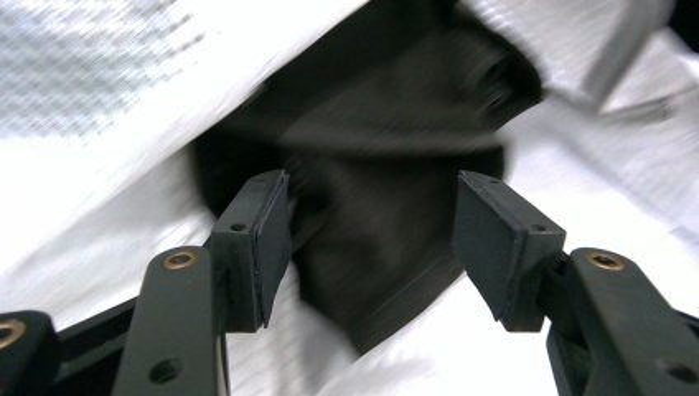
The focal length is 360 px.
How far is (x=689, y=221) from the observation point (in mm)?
212

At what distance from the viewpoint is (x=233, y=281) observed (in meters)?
0.08

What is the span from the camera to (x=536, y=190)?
0.21 metres

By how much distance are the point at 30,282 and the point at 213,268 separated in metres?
0.14

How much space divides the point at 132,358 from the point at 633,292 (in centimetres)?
8.0

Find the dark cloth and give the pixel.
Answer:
[388, 165]

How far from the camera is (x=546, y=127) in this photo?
242 mm

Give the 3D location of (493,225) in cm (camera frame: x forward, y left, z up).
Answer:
(8.6, -3.5, -0.6)

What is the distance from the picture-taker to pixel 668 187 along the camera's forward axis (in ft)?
0.74

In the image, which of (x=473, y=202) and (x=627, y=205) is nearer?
(x=473, y=202)

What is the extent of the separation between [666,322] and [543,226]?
0.03m

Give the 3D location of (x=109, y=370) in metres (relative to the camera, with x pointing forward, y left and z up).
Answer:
(0.063, 0.043, -0.031)

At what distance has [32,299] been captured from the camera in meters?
0.15

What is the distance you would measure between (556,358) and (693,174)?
0.822 feet

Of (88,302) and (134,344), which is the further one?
(88,302)

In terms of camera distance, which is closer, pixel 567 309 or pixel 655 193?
pixel 567 309

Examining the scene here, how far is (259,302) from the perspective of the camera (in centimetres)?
8.0

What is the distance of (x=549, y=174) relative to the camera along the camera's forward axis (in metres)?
0.22
